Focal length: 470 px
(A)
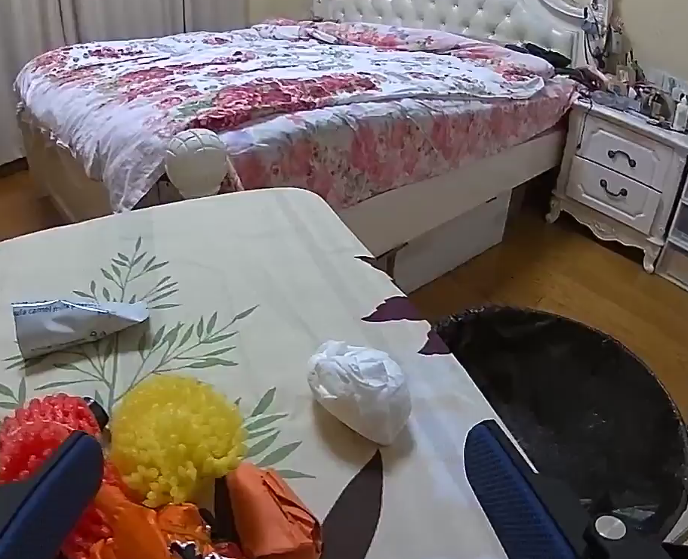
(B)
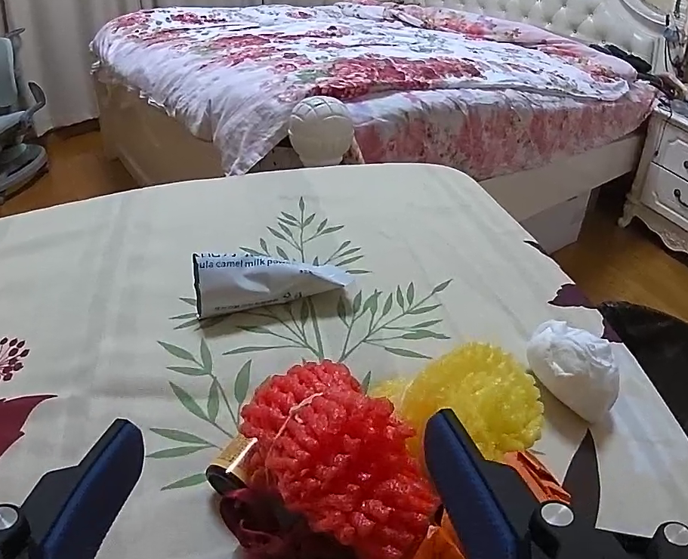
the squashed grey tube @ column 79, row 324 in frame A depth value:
25.3 centimeters
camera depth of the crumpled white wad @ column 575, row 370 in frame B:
20.5 centimeters
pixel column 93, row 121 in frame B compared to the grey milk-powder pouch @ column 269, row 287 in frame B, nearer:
the grey milk-powder pouch @ column 269, row 287 in frame B
